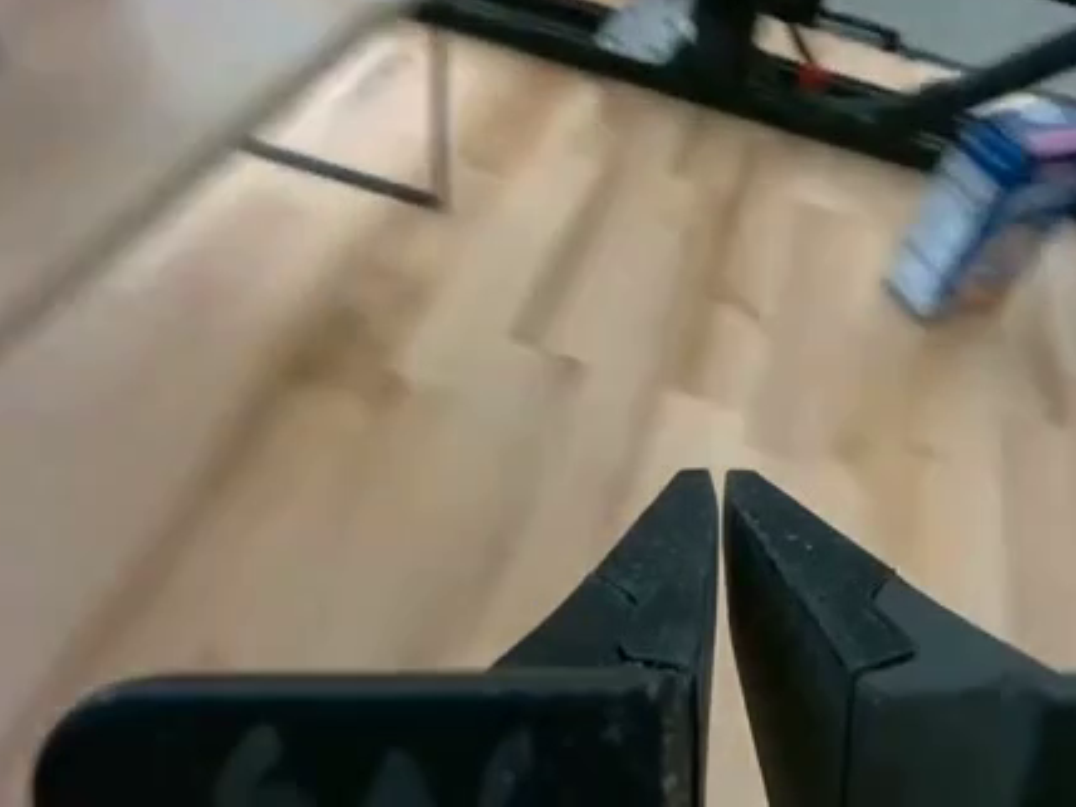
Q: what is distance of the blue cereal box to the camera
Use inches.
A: It's 16.1 inches away.
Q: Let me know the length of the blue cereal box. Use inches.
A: I'd put the blue cereal box at 5.2 inches.
